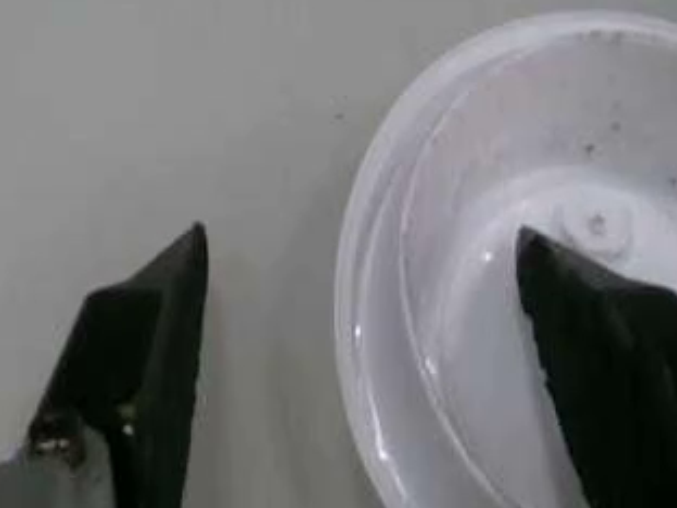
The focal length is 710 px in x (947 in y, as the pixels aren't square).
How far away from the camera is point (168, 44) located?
167mm

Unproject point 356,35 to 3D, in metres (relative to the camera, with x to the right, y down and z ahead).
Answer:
(0.005, -0.041, 0.179)

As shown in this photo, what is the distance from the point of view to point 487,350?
0.458 feet

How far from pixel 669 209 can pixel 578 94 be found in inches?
1.14

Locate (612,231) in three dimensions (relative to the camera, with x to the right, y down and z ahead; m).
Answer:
(0.060, -0.004, 0.159)

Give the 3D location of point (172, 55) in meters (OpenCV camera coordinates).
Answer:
(-0.039, -0.035, 0.165)

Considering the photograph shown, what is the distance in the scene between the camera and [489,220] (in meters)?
0.16

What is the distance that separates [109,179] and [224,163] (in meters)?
0.02

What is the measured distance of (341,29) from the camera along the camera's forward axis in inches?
7.07

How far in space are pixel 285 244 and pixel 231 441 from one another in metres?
0.03

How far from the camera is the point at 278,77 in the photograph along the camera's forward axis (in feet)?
0.55

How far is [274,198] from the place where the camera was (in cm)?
14.5

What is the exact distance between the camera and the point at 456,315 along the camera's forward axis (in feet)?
0.47

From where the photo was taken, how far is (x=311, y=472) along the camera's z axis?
0.389 ft

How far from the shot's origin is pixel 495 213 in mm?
160

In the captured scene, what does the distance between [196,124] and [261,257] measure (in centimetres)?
3.2
